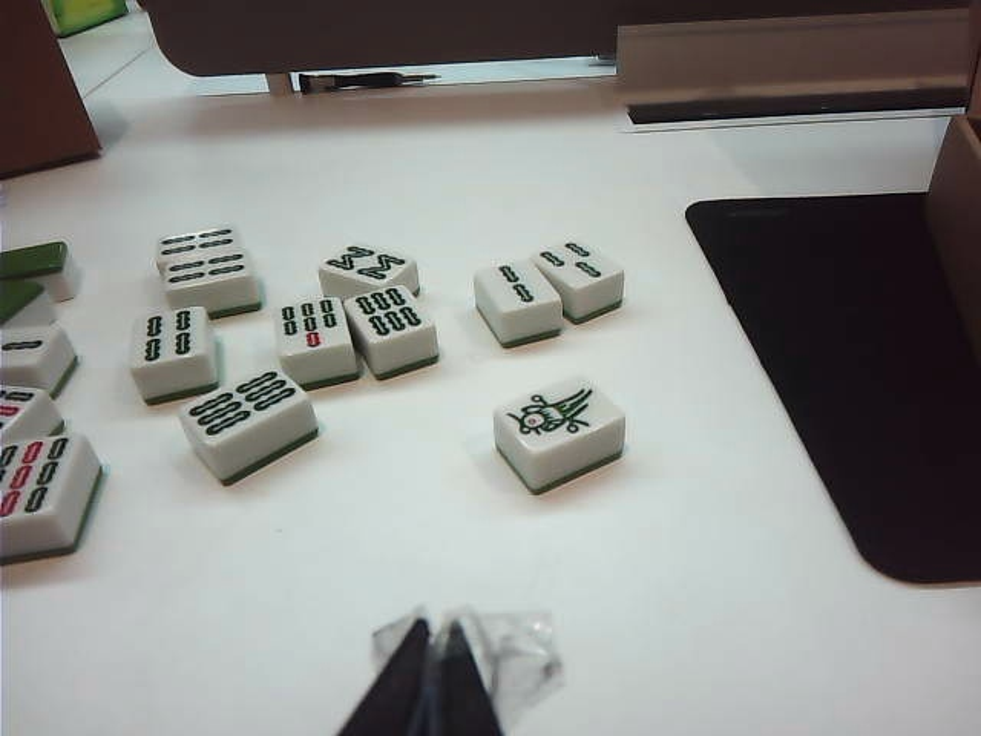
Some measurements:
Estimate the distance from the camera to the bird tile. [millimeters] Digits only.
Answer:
260
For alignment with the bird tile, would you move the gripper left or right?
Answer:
right
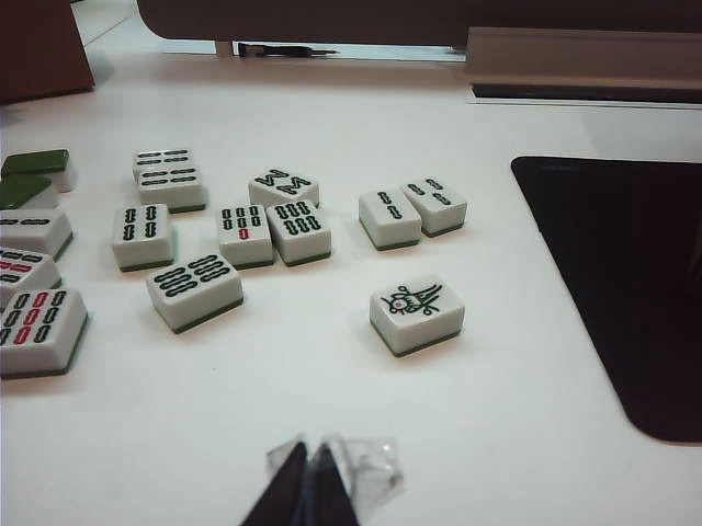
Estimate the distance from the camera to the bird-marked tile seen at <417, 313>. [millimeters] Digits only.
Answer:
262
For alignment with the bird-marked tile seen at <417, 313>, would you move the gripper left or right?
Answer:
right
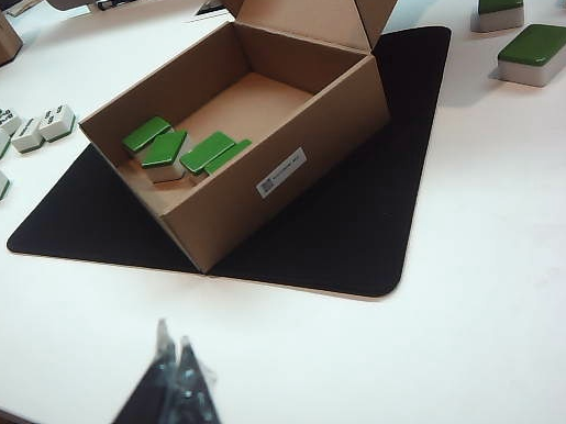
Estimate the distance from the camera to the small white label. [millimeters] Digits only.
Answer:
341
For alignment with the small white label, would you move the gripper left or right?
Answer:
right
